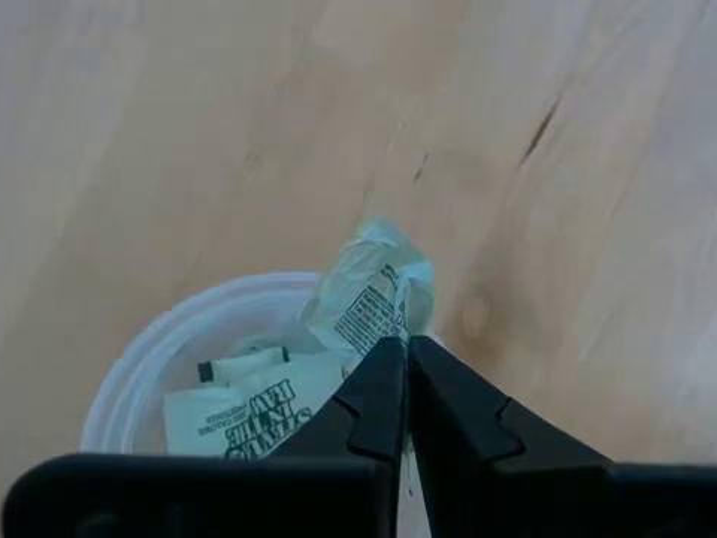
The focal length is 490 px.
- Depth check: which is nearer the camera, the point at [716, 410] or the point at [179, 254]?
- the point at [179, 254]
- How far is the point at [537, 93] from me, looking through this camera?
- 19.2 cm
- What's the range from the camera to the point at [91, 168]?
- 15.8 cm
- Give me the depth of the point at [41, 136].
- 15.6 cm
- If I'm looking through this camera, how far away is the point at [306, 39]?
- 17.5 cm
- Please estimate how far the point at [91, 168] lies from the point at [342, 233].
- 8.7 cm
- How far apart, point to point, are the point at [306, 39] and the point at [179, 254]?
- 9.0 cm
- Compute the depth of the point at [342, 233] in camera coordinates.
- 17.3 cm
